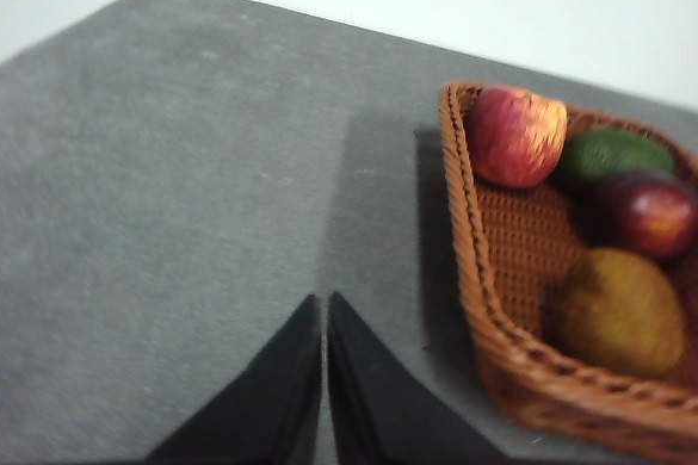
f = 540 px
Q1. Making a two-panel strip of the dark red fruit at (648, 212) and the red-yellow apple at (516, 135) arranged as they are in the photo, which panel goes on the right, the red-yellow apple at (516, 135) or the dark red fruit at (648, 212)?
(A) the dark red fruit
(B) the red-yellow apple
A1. (A)

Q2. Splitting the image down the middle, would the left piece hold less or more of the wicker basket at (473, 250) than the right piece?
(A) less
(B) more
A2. (A)

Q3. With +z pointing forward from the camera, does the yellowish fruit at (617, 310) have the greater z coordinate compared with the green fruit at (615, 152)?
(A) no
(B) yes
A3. (A)

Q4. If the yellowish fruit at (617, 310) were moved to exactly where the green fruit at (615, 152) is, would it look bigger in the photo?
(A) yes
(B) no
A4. (B)

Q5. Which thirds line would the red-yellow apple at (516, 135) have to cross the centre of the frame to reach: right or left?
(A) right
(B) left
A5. (B)

